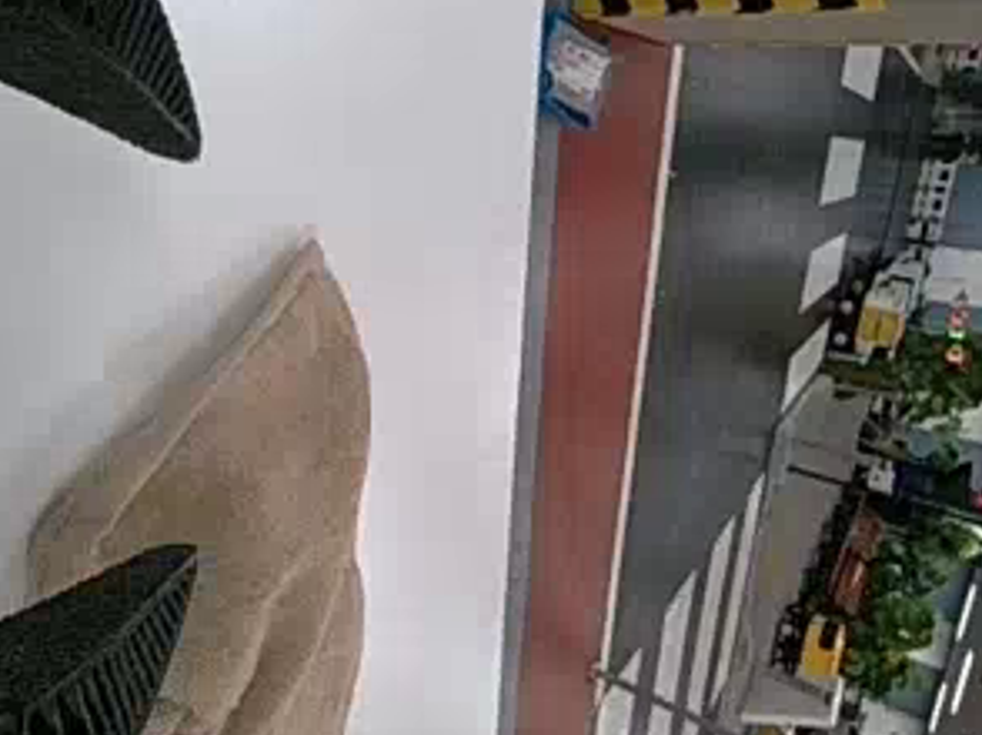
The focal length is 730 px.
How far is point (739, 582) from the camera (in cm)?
630.3
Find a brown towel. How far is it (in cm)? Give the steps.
Location: (232, 479)
Endpoints: (63, 492), (357, 502)
Span in the image = sqrt((357 - 63)^2 + (502 - 492)^2) = 294 px
Real span: about 13.1 cm
Distance from the camera = focal length * real span / span in the image = 730 * 13.1 / 294 = 32.5 cm
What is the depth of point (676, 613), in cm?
465.5
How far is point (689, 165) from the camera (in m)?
3.123
